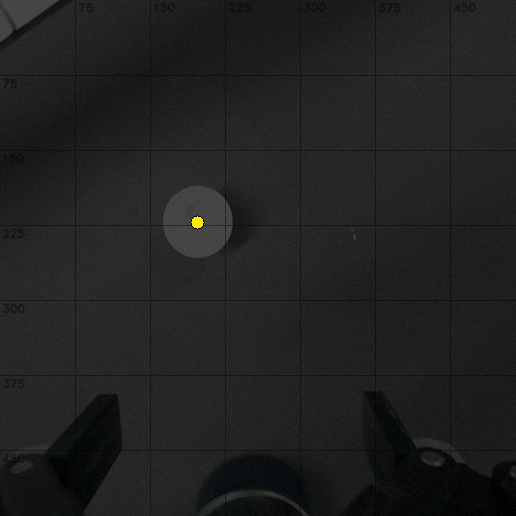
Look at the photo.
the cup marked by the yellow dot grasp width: 8 cm
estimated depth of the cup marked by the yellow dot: 48 cm
